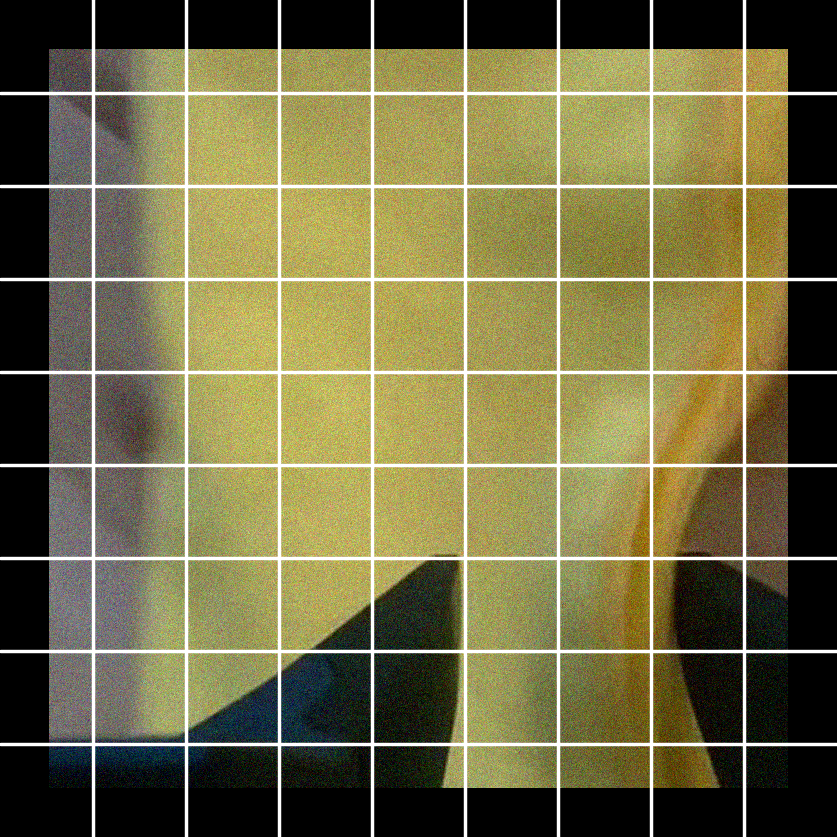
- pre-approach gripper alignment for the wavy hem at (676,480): right by 1.7 centimeters, up by 1.0 centimeters
